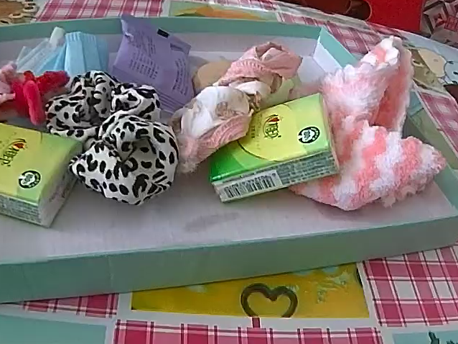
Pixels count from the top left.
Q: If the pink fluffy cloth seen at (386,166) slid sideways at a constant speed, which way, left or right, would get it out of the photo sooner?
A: right
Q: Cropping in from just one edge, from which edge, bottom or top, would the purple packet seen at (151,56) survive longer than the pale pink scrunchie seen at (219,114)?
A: bottom
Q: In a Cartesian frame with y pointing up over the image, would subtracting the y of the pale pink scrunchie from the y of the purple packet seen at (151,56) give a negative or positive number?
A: positive
